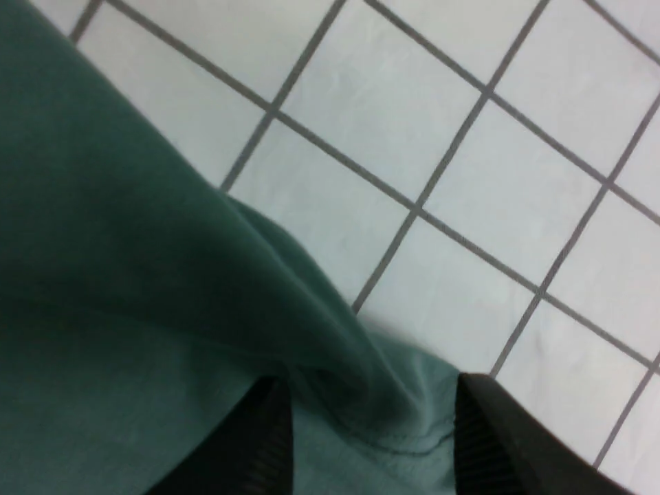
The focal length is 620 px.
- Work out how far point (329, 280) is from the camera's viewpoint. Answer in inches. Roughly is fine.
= 7
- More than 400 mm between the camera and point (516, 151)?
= no
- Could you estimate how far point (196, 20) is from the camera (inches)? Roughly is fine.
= 6
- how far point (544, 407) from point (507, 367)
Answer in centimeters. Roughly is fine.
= 2
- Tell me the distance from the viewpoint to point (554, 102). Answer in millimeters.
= 188
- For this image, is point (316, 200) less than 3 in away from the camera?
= no
